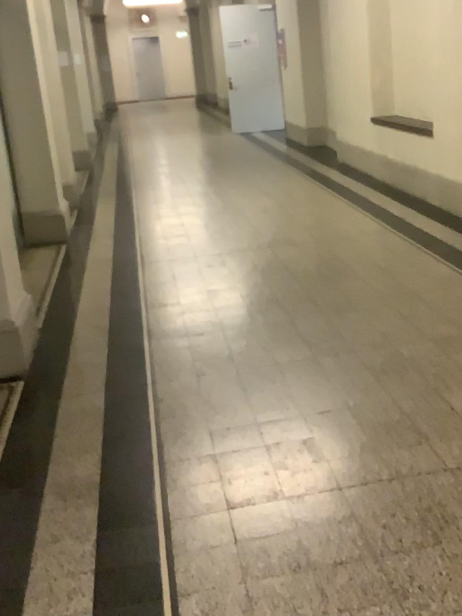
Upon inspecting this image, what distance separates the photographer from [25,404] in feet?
12.7

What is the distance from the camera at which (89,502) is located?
300 centimetres

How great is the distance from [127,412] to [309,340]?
109 centimetres

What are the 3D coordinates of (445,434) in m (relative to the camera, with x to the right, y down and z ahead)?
(0.83, 0.49, 3.15)

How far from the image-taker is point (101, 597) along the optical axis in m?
2.46

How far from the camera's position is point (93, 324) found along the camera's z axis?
4799mm

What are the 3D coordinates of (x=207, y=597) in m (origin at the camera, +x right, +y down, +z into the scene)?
(-0.07, 0.82, 2.41)

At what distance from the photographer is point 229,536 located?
105 inches

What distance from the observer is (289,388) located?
3.69 meters

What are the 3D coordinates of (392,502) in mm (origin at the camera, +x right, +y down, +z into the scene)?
(540, 647, 2754)

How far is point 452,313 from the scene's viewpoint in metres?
4.45

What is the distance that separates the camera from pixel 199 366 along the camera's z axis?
4050 millimetres

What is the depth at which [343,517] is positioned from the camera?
106 inches
